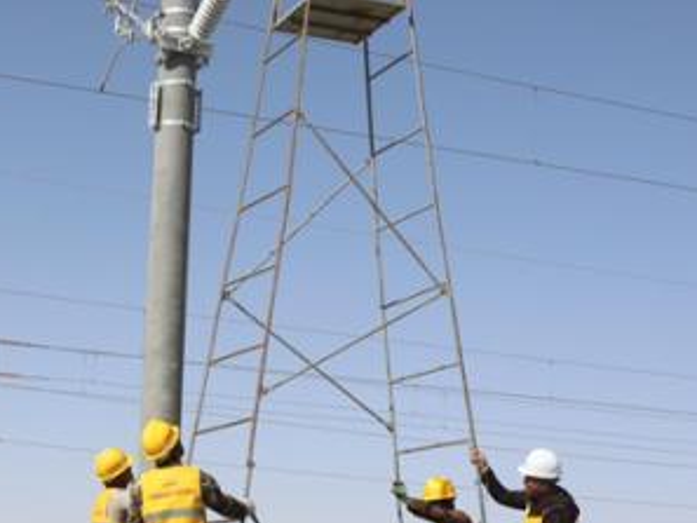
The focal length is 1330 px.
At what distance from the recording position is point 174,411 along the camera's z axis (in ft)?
37.0

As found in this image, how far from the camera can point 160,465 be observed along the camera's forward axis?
29.9ft

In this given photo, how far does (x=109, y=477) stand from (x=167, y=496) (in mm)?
1485

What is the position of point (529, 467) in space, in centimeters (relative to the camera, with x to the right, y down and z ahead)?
(125, 145, 963)

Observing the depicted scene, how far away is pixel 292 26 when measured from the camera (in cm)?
1177

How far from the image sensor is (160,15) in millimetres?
12393

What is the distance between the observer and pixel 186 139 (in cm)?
1203

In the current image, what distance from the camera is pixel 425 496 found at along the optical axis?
1168cm

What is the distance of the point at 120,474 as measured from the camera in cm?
1004

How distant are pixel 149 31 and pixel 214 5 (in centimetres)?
95

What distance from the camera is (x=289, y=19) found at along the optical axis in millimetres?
11674

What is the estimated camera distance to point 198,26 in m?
12.3

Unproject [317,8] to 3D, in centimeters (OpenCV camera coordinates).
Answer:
(-27, -220, 1148)

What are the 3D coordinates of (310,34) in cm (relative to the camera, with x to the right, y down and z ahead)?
(-34, -205, 1193)
